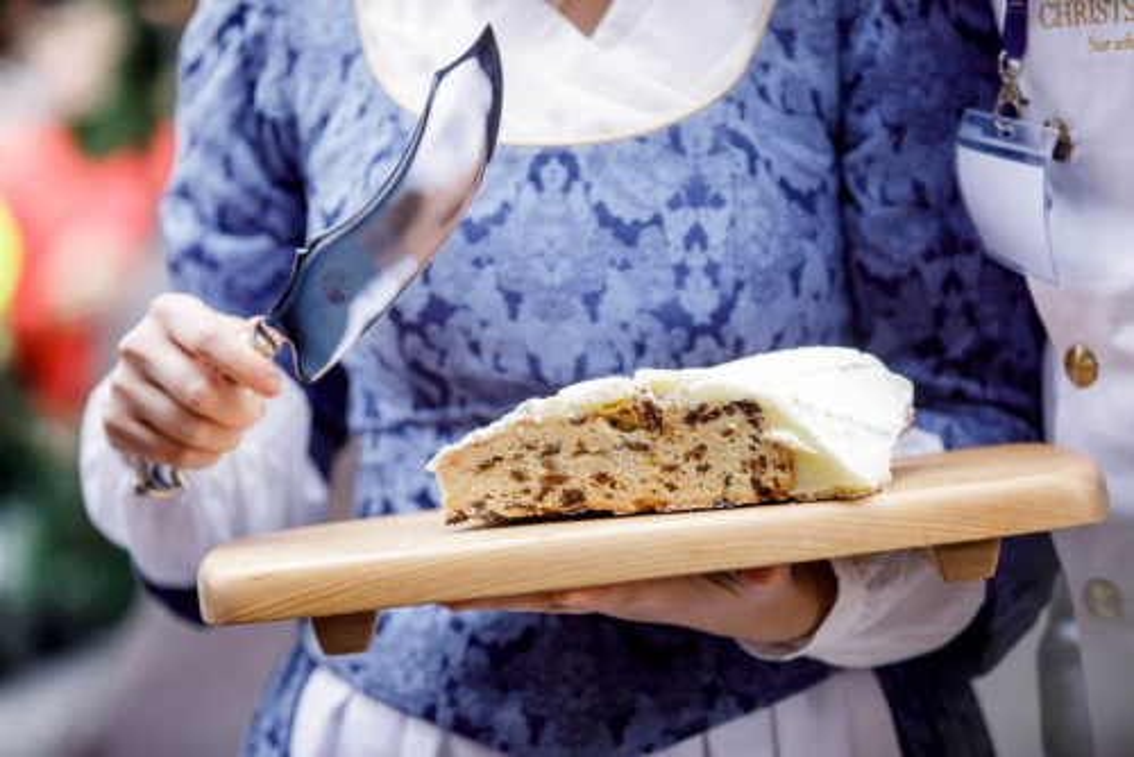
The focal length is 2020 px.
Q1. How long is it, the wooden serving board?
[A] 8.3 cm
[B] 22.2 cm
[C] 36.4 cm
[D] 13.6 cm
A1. [C] 36.4 cm

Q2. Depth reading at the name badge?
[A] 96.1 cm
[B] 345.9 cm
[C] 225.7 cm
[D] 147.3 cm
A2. [A] 96.1 cm

